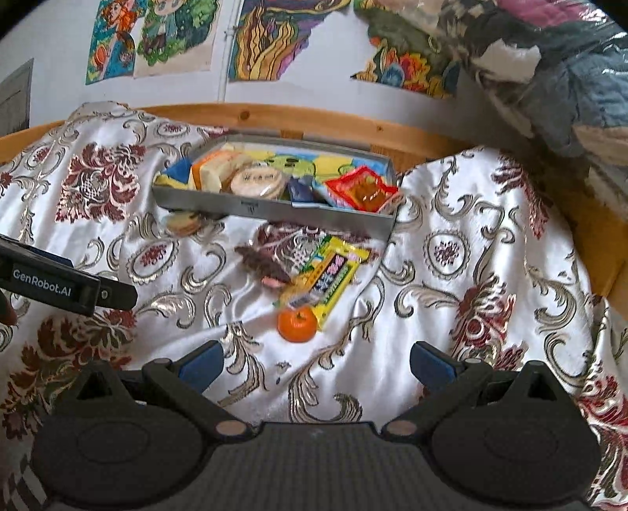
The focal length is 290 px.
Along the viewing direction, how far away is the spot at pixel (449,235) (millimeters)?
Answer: It's roughly 343 mm from the lens.
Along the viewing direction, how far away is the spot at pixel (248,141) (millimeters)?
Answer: It's roughly 551 mm from the lens.
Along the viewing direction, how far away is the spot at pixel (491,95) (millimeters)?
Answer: It's roughly 375 mm from the lens.
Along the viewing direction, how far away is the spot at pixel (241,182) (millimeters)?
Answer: It's roughly 381 mm from the lens.
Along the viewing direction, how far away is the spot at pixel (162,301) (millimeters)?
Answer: It's roughly 280 mm from the lens.
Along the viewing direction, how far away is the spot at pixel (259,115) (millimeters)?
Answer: It's roughly 537 mm from the lens.
